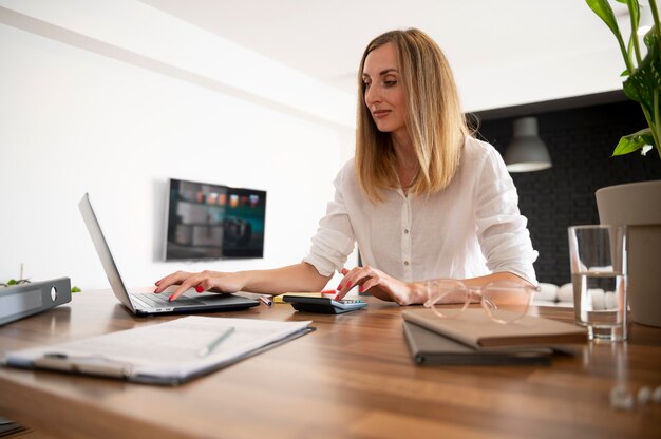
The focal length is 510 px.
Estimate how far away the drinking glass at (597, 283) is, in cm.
67.2
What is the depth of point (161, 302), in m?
1.035
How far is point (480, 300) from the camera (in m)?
0.711
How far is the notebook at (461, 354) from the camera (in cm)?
54.6
